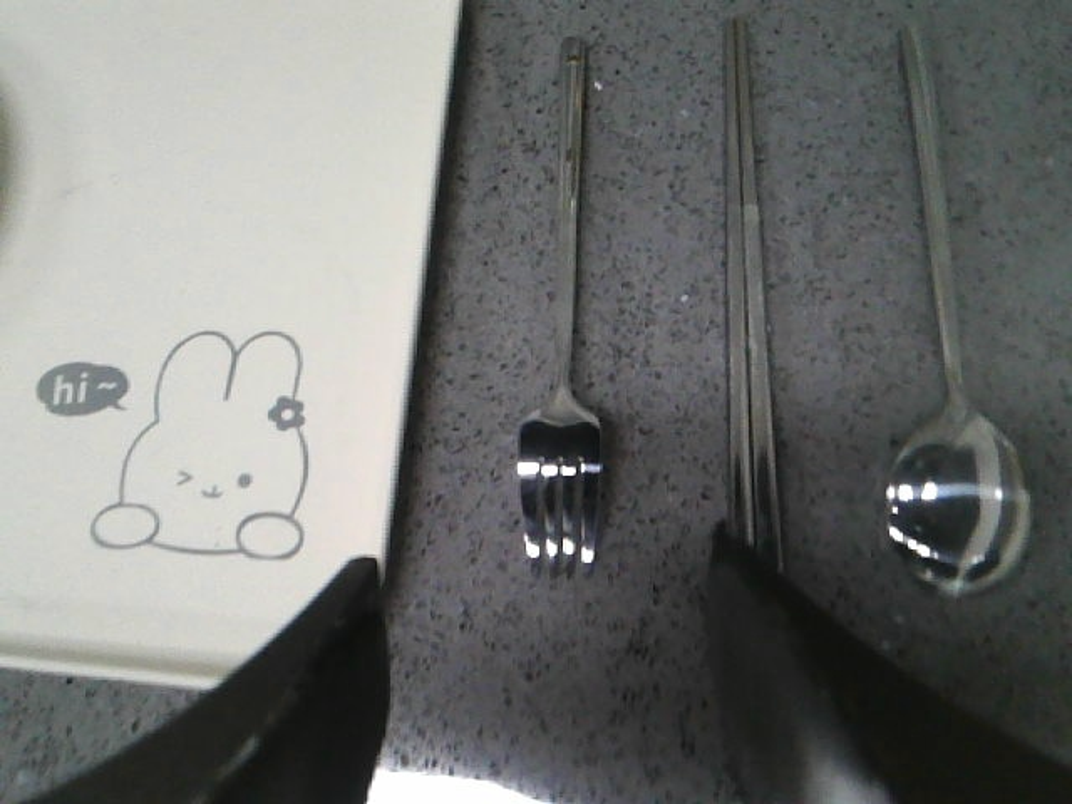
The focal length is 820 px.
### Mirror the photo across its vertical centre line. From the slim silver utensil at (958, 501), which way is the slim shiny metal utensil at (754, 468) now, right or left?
right

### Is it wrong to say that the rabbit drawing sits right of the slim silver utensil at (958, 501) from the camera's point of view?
yes

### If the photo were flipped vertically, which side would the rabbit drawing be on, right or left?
left

